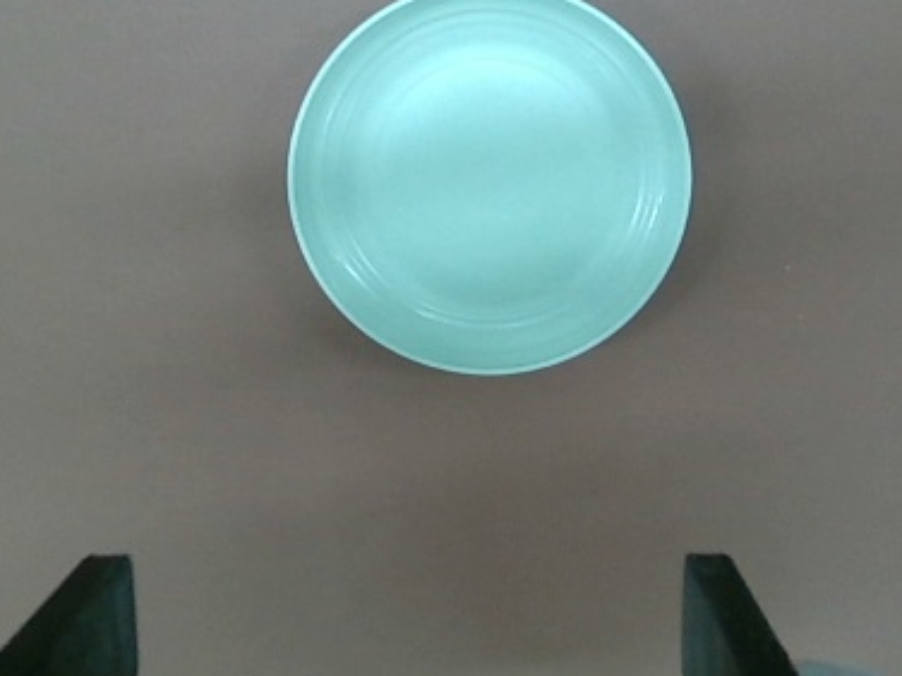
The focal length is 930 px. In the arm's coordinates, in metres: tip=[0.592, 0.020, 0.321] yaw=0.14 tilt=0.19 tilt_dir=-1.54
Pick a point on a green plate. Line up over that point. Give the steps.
Green plate: at (490, 178)
Going straight down, the gripper lands at: (461, 173)
Gap right in the image ≈ 0.015 m
Gap up in the image ≈ -0.003 m
Image right, in the arm's axes = (cos(yaw), sin(yaw)) = (cos(0.14), sin(0.14)) = (0.990, 0.140)
Image up, in the arm's axes = (-sin(yaw), cos(yaw)) = (-0.140, 0.990)
Move = gap right * image right + gap up * image up = 0.015 * (0.990, 0.140) + (-0.003) * (-0.140, 0.990) = (0.015, -0.001) m
New position = tip + move = (0.592, 0.020) + (0.015, -0.001) = (0.607, 0.019) m
Distance to move = sqrt(0.015^2 + (-0.001)^2) = 0.015 m
Already lined up (within 0.02 m)? 0.015 < 0.02, so yes
